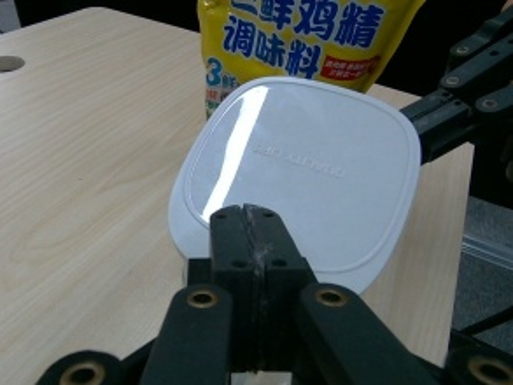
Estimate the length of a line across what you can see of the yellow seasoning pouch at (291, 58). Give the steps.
True size: about 11.8 cm
Opposite edges: (203, 58), (389, 58)
Apparent size = 389 - 203 = 186 px
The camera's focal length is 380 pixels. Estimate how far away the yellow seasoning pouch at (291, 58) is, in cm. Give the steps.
Depth = focal length * true size / apparent size = 380 * 11.8 / 186 = 24.1 cm
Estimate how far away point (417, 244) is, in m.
0.29
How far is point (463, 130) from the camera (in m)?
0.17
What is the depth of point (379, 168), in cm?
14.0
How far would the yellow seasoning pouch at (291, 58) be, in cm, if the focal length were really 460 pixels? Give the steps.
Depth = focal length * true size / apparent size = 460 * 11.8 / 186 = 29.2 cm
